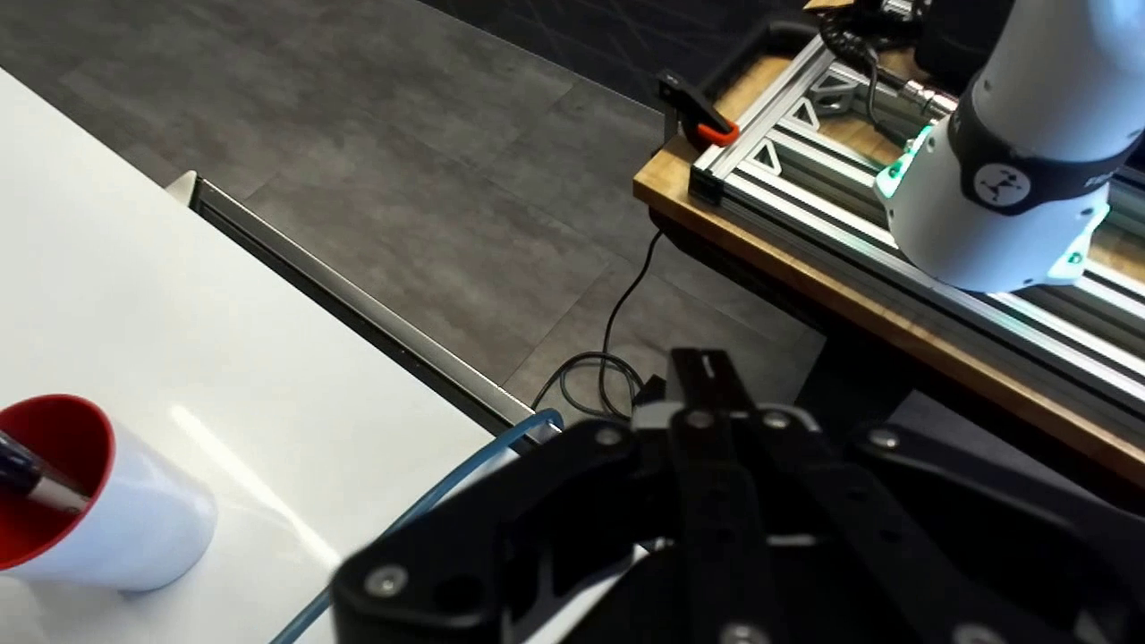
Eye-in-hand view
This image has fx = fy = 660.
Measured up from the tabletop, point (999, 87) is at 3 inches.
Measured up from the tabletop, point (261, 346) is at 0 inches.
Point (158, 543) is 2 inches above the tabletop.
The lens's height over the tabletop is 16 inches.
